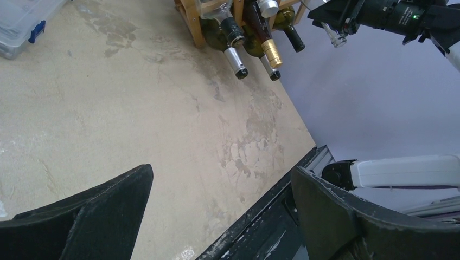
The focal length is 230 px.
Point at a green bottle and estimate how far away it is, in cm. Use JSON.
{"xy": [253, 45], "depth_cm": 60.4}
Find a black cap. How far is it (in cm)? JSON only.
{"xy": [275, 76], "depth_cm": 62.8}
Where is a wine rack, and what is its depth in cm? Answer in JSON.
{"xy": [189, 10], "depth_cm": 44.2}
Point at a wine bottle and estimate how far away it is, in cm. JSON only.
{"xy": [285, 17], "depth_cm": 64.3}
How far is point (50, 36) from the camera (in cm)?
34.9
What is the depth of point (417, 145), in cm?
68.4
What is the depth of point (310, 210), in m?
0.11
